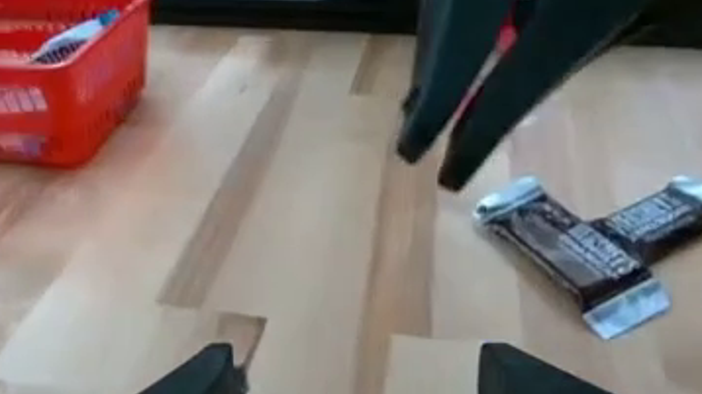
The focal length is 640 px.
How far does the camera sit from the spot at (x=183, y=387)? 8.2 cm
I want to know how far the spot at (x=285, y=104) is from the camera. 36.0 cm
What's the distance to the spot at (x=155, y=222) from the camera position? 26.7 cm
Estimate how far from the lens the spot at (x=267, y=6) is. 44.8 cm
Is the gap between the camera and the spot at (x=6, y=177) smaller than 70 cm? yes
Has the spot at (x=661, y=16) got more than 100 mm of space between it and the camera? yes
